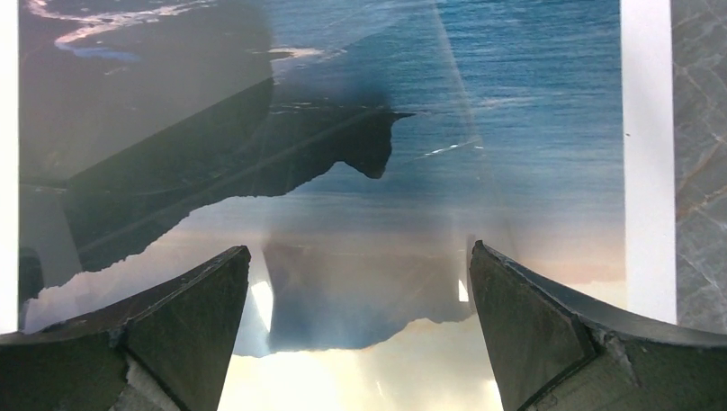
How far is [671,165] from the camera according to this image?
0.146 metres

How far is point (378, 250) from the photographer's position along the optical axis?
0.523 ft

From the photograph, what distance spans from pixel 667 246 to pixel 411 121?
0.108 metres

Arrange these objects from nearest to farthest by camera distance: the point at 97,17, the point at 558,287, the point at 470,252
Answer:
the point at 558,287, the point at 470,252, the point at 97,17

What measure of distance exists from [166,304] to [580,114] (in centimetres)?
15.5

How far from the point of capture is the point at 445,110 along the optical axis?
158 mm

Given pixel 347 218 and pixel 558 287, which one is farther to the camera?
pixel 347 218

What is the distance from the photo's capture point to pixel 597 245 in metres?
0.148

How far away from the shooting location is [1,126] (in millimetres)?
185

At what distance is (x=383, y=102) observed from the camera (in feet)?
0.528

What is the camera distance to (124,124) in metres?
0.176

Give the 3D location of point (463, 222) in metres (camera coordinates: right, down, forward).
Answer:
(0.040, 0.007, 0.155)

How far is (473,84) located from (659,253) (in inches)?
3.76

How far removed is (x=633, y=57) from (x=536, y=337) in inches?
4.81

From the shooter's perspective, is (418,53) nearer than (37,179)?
Yes

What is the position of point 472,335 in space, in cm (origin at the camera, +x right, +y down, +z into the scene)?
(4.3, 5.2, 15.4)

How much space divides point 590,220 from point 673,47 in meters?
0.072

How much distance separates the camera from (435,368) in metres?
0.155

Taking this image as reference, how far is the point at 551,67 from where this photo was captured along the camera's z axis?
0.152 m

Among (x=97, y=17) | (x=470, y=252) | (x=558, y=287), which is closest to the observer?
(x=558, y=287)

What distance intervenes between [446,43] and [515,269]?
0.097m

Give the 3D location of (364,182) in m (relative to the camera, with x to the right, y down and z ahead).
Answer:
(0.001, -0.010, 0.161)

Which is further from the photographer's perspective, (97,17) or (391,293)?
(97,17)
